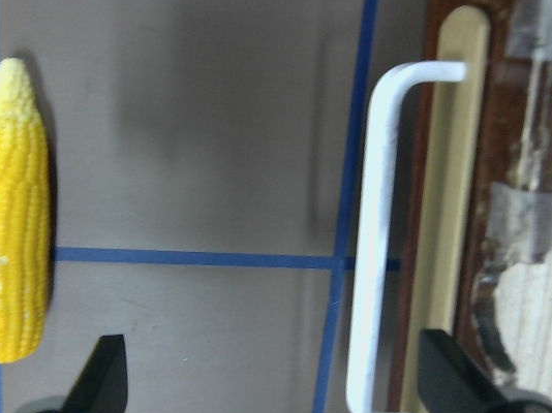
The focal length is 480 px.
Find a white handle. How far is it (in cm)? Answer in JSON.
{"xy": [378, 232], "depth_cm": 19.3}
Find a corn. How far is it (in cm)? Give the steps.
Location: (0, 232)
Edge pixels: (0, 362), (12, 57)
Size in pixels = √((12 - 0)² + (362 - 57)²) = 305 px
Actual size ≈ 18.5 cm
Depth = focal length × actual size / size in pixels = 480 × 18.5 / 305 = 29.1 cm
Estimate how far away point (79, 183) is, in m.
0.320
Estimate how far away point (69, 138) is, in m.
0.314
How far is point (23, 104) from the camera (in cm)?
27.4
